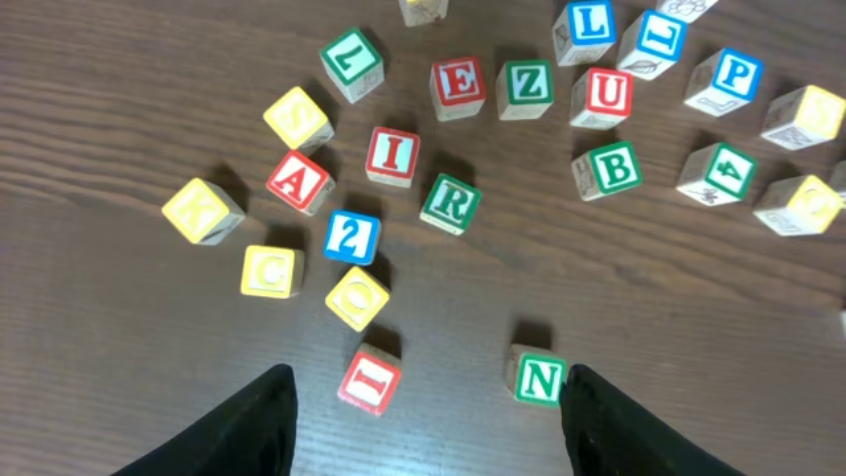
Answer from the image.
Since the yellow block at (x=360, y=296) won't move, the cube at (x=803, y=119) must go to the left in the image to meet it.
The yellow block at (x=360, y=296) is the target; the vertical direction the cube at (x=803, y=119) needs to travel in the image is down.
